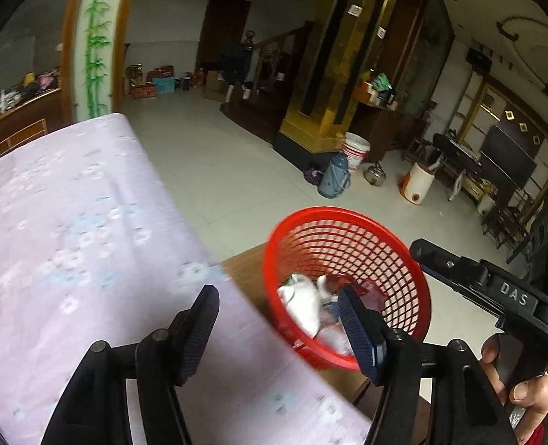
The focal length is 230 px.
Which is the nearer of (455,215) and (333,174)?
(333,174)

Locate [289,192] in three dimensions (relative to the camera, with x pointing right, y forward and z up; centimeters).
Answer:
(12.0, 173.6, 23.0)

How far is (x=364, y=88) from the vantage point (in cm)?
164.5

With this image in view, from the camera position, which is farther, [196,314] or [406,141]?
[406,141]

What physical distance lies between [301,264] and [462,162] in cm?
324.1

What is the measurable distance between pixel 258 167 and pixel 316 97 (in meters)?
0.782

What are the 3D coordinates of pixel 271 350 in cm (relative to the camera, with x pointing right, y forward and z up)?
(-0.3, 17.0, -10.7)

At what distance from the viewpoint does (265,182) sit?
1768 mm

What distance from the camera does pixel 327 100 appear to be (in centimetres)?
159.5

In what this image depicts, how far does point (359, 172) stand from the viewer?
2.323 meters

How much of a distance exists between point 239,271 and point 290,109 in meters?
1.854

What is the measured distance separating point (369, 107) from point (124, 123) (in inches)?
89.39

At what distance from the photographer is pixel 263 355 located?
0.165 m

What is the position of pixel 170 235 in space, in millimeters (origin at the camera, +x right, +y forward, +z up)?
(-115, 235, -14)

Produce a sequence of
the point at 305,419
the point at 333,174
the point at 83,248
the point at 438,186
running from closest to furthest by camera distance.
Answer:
the point at 305,419 < the point at 83,248 < the point at 333,174 < the point at 438,186

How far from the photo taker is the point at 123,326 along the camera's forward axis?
0.152 meters

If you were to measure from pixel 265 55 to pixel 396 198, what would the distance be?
247.7cm

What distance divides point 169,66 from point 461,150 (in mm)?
4831

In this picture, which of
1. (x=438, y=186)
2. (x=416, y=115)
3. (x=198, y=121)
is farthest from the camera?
(x=416, y=115)

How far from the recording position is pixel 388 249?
0.289 m

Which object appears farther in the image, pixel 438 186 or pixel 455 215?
pixel 438 186

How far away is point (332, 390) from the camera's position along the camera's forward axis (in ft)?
0.497

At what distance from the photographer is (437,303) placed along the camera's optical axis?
1.253 m
